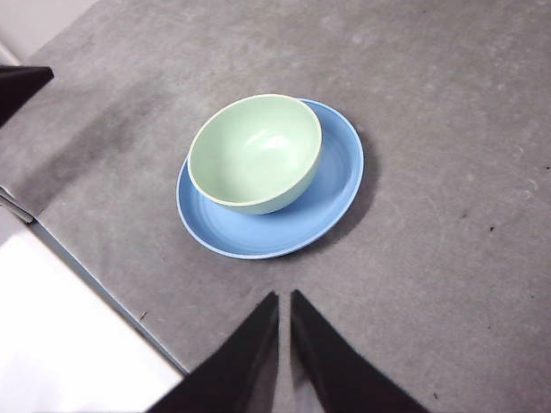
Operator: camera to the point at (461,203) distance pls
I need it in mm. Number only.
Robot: 363
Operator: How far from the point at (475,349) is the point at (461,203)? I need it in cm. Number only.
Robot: 12.7
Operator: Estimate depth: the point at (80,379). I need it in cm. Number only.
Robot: 37.7
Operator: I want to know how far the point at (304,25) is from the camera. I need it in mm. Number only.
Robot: 556
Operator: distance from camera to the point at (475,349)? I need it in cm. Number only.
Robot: 30.3
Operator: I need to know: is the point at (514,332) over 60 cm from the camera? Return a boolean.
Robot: false
